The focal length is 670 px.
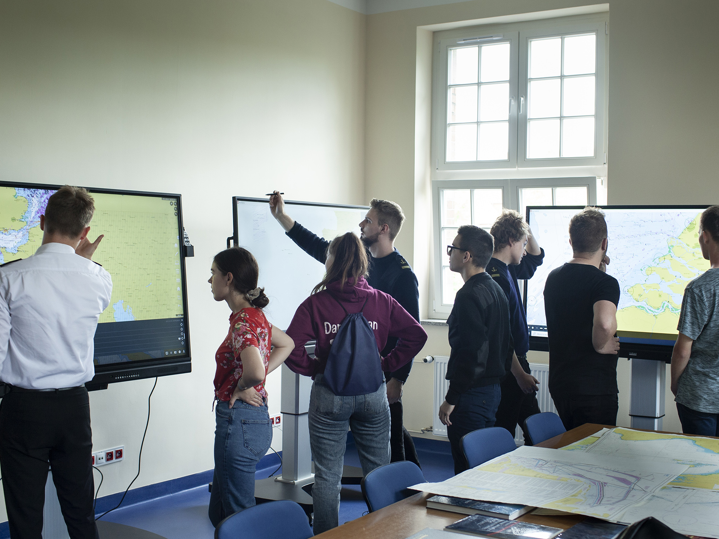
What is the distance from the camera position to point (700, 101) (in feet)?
14.5

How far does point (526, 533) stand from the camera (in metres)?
1.56

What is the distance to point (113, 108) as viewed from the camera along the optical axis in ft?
12.2

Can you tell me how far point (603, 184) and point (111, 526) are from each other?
13.0 ft

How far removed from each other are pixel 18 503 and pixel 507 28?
15.0 feet

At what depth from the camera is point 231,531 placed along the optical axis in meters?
1.58

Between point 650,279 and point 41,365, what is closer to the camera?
point 41,365

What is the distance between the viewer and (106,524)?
10.9 ft

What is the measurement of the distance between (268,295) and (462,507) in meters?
2.31

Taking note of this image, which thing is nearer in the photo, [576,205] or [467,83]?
[576,205]

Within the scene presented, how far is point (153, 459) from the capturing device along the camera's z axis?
3973mm

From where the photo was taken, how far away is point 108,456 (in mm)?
3700

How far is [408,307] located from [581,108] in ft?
8.46

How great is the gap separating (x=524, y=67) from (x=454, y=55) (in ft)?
2.01

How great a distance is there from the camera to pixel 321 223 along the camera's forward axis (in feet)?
13.6

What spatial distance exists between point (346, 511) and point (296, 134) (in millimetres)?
2609

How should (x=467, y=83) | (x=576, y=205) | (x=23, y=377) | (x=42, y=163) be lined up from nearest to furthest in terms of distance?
(x=23, y=377) → (x=42, y=163) → (x=576, y=205) → (x=467, y=83)

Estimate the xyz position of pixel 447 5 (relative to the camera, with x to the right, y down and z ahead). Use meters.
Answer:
(0.68, -2.06, 5.23)

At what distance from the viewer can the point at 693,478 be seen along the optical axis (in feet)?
6.47

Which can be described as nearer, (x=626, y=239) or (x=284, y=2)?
(x=626, y=239)

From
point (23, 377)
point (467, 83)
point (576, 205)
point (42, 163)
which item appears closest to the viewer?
point (23, 377)

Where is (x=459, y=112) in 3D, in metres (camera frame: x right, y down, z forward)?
(0.81, -1.28, 5.47)

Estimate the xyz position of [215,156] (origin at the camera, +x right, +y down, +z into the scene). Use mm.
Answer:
(-923, -726, 4296)
